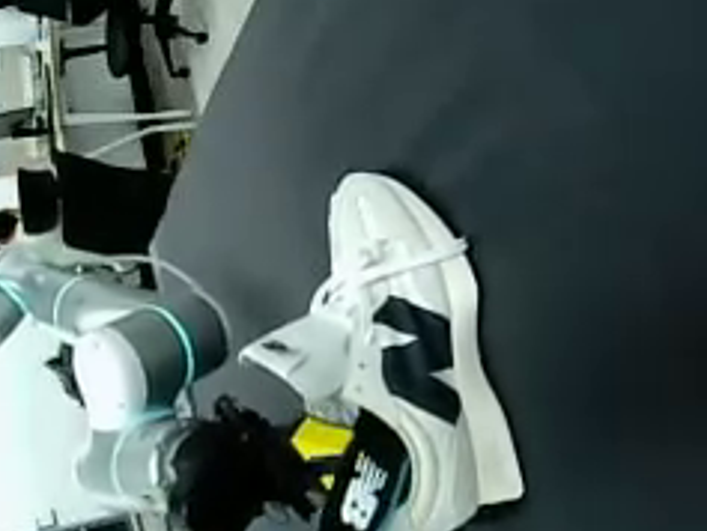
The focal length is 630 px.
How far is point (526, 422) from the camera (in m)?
0.42
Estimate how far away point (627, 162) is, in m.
0.31
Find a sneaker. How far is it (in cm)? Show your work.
Position in the image: (383, 341)
Edge pixels: (331, 270), (499, 498)
Span in the image = √((499 − 331)² + (498 − 270)²) = 283 px
Physical span ≈ 20.8 cm
Distance from the camera = focal length × physical span / span in the image = 630 × 20.8 / 283 = 46.3 cm
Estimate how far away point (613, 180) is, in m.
0.32
